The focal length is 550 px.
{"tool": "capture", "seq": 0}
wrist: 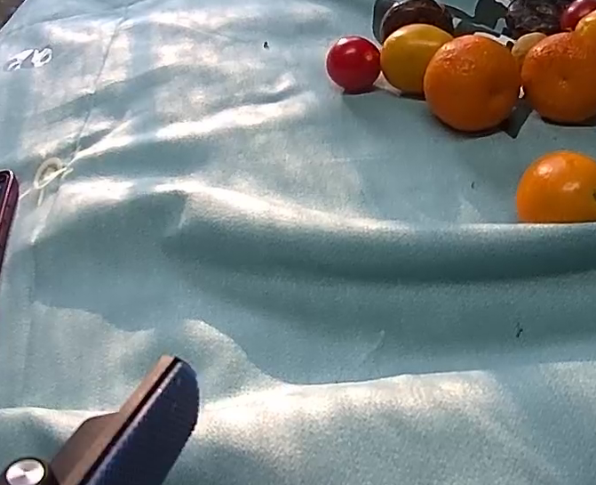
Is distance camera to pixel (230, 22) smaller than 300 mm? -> no
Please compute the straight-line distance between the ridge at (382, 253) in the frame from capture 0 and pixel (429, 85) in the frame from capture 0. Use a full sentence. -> From the ridge at (382, 253) in the frame from capture 0 to pixel (429, 85) in the frame from capture 0 it is 89 mm.
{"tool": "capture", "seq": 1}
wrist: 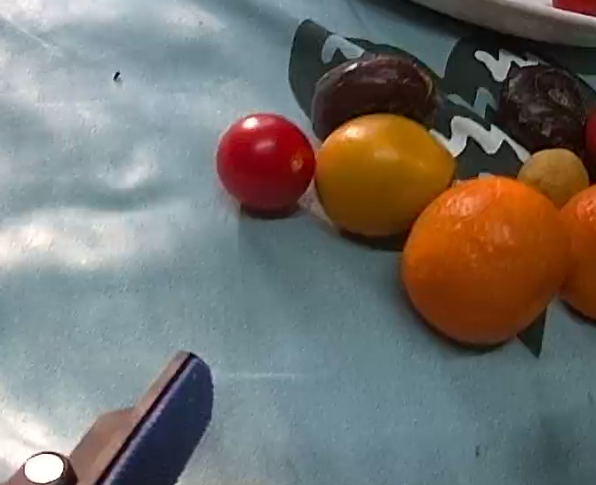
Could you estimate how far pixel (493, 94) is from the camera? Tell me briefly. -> The distance between the lens and pixel (493, 94) is 224 mm.
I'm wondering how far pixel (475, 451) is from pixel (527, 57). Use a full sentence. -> Pixel (475, 451) lies at a distance from pixel (527, 57) of about 188 mm.
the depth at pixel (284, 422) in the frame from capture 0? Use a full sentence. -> The camera sees pixel (284, 422) in the frame from capture 0 at a depth of 156 mm.
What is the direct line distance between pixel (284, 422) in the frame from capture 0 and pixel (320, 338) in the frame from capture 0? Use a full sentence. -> In the real scene, pixel (284, 422) in the frame from capture 0 and pixel (320, 338) in the frame from capture 0 are separated by 45 mm, point to point.
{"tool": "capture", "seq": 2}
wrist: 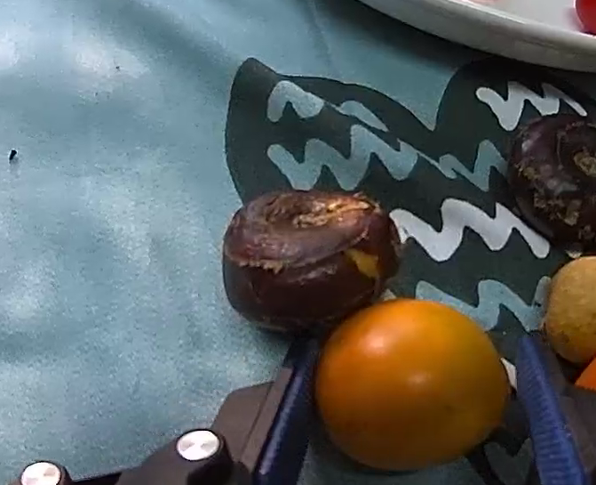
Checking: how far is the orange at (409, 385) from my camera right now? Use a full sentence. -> The estimated depth of the orange at (409, 385) from the camera is 95 mm.
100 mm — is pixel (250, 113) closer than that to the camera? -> no
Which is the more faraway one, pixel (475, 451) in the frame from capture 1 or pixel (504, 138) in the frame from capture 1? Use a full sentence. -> Between pixel (475, 451) in the frame from capture 1 and pixel (504, 138) in the frame from capture 1, the more distant from the lens is pixel (504, 138) in the frame from capture 1.
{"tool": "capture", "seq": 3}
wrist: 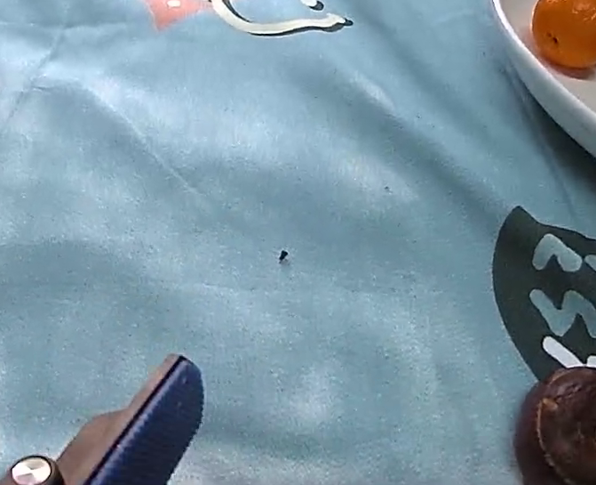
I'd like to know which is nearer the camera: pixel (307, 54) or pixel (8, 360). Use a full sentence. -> In the depth comparison of pixel (307, 54) and pixel (8, 360), the closer one is pixel (8, 360).
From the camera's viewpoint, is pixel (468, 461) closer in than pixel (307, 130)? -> yes
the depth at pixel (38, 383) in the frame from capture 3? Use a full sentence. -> From the lens, pixel (38, 383) in the frame from capture 3 is about 149 mm away.
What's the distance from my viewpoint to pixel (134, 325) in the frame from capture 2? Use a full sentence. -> Seen from the camera, pixel (134, 325) in the frame from capture 2 lies at a depth of 133 mm.
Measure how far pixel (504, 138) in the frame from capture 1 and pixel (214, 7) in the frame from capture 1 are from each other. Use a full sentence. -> The distance separating pixel (504, 138) in the frame from capture 1 and pixel (214, 7) in the frame from capture 1 is roughly 144 mm.
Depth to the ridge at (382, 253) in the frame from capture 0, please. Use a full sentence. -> From where the picture was taken, the ridge at (382, 253) in the frame from capture 0 is about 199 mm away.
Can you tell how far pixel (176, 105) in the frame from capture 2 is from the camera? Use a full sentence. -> Pixel (176, 105) in the frame from capture 2 lies at roughly 171 mm from the camera.
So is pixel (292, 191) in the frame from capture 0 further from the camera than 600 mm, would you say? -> no
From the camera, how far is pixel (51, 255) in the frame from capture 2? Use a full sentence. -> Pixel (51, 255) in the frame from capture 2 is at a depth of 141 mm.
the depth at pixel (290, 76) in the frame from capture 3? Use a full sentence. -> The estimated depth of pixel (290, 76) in the frame from capture 3 from the camera is 237 mm.
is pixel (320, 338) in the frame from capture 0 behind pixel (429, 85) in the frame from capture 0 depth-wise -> no
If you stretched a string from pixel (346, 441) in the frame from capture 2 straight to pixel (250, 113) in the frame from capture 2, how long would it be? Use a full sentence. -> Taking depth into account, pixel (346, 441) in the frame from capture 2 and pixel (250, 113) in the frame from capture 2 are 104 mm apart.
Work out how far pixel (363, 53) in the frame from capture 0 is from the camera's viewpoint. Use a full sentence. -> Measured from the camera, pixel (363, 53) in the frame from capture 0 is 275 mm away.
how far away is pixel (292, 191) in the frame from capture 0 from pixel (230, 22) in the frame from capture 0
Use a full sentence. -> The distance separating pixel (230, 22) in the frame from capture 0 and pixel (292, 191) in the frame from capture 0 is roughly 189 mm.
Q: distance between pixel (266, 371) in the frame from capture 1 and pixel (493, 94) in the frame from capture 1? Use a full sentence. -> From pixel (266, 371) in the frame from capture 1 to pixel (493, 94) in the frame from capture 1 it is 159 mm.
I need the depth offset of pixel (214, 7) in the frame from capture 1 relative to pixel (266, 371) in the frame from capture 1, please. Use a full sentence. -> The camera's distance to pixel (214, 7) in the frame from capture 1 is greater than its distance to pixel (266, 371) in the frame from capture 1 by 93 mm.
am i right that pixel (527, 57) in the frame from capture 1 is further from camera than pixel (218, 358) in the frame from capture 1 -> yes
